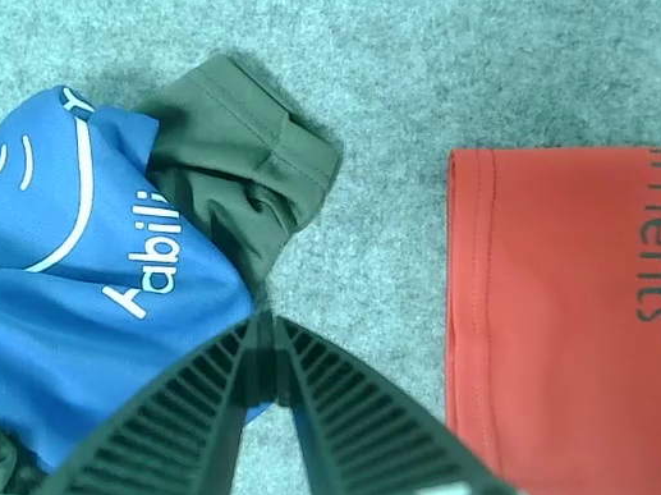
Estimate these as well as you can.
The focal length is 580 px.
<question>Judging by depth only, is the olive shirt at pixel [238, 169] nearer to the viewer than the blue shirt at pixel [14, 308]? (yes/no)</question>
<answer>No.</answer>
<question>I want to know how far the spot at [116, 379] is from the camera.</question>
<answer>0.218 metres.</answer>
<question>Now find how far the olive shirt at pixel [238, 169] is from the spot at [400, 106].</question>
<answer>0.076 metres.</answer>
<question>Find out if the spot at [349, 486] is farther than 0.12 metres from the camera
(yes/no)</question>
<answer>No.</answer>
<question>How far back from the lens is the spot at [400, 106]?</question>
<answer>0.253 metres.</answer>
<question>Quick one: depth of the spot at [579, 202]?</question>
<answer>0.248 metres.</answer>
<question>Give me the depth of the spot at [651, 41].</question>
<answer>0.247 metres.</answer>
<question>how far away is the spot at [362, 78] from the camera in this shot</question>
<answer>0.252 metres.</answer>
